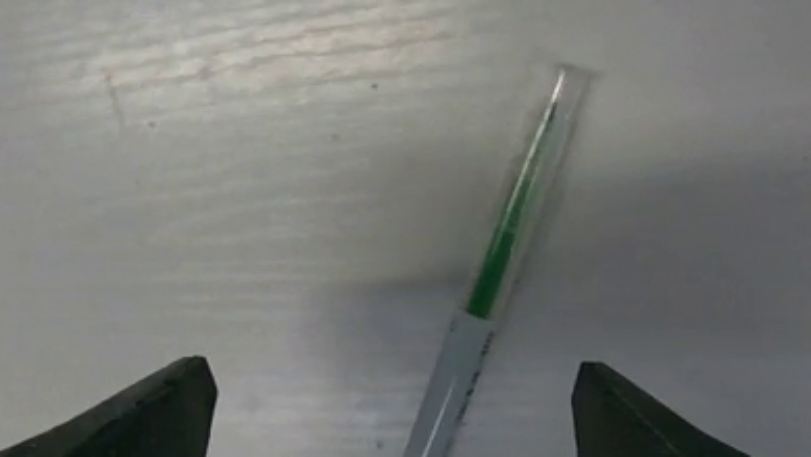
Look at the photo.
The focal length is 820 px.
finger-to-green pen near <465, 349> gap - 3.4 centimetres
